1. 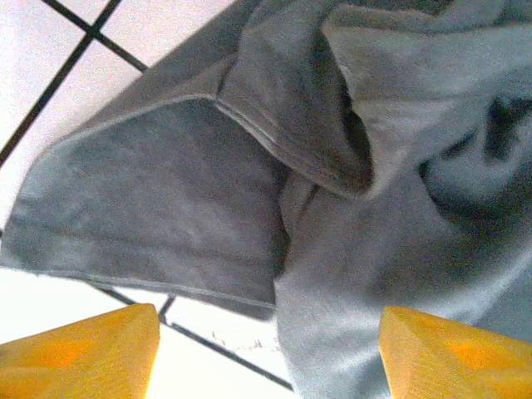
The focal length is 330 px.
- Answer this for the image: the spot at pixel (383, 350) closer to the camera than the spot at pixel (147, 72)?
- Yes.
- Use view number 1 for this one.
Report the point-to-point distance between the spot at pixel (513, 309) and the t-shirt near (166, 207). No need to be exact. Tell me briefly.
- About 22 cm, straight-line.
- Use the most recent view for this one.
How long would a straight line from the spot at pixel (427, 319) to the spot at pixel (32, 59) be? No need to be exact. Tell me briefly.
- I'd say 18 cm.
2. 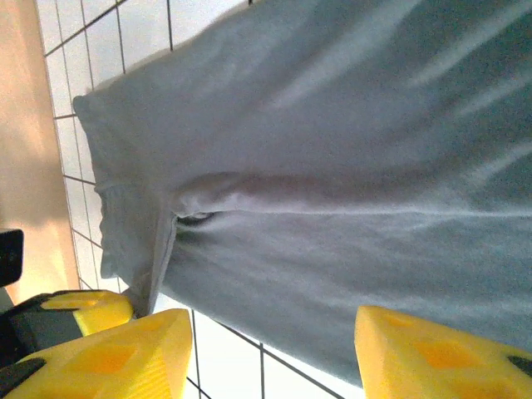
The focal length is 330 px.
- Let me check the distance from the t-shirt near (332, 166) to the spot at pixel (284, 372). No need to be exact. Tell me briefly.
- They're about 16 cm apart.
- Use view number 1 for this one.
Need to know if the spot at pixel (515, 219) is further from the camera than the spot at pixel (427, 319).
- Yes.
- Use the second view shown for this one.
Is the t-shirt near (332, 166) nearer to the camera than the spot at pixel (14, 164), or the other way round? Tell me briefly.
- The t-shirt near (332, 166) is closer.
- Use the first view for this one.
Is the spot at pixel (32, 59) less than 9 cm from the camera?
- No.
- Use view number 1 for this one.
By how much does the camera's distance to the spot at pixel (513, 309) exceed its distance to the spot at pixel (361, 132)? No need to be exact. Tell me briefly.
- I'd say 6 cm.
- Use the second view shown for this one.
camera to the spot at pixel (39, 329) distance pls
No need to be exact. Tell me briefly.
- Its depth is about 23 cm.
